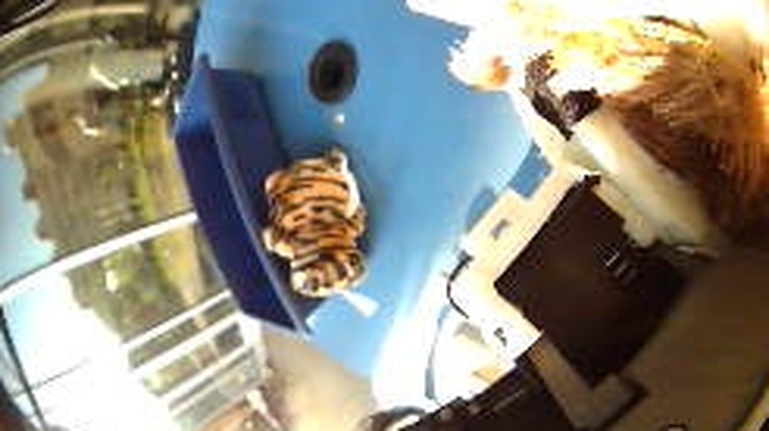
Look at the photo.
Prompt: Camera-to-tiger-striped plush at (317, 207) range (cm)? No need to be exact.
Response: The tiger-striped plush at (317, 207) sits 23 cm from the camera.

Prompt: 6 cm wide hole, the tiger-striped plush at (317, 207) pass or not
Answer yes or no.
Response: no

